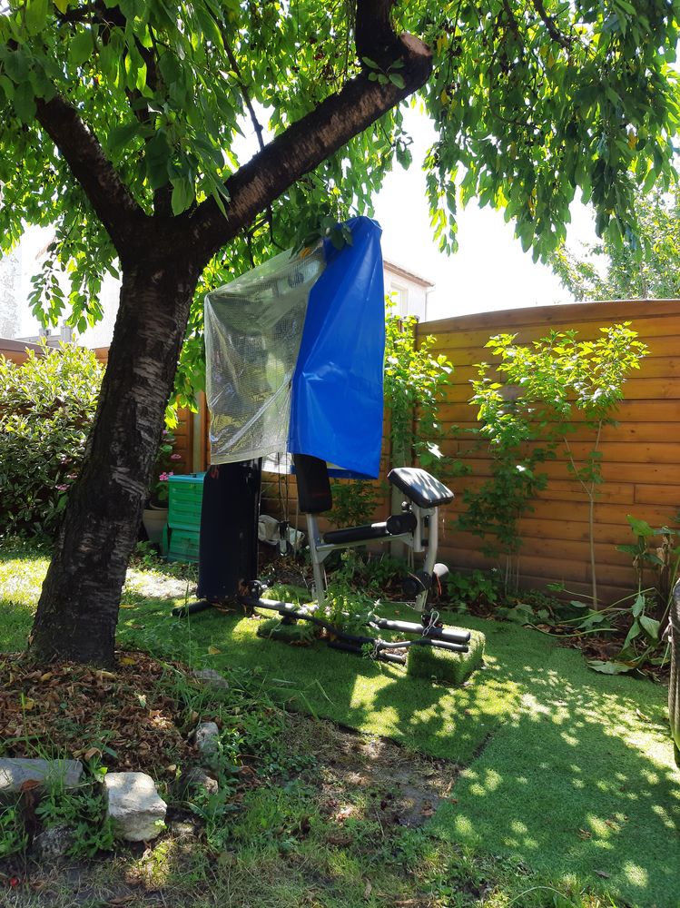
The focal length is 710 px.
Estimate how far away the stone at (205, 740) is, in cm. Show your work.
Endpoints: (206, 721), (206, 758)
Actual span ≈ 11.5 cm
Span in pixels = 758 - 721 = 37 px
Distance = focal length × actual span / span in pixels = 710 × 11.5 / 37 = 220.7 cm
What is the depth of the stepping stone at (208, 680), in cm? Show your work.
Endpoints: (195, 670), (227, 689)
Actual span ≈ 15.9 cm
Span in pixels = √((227 - 195)² + (689 - 670)²) = 37 px
Distance = focal length × actual span / span in pixels = 710 × 15.9 / 37 = 305.1 cm
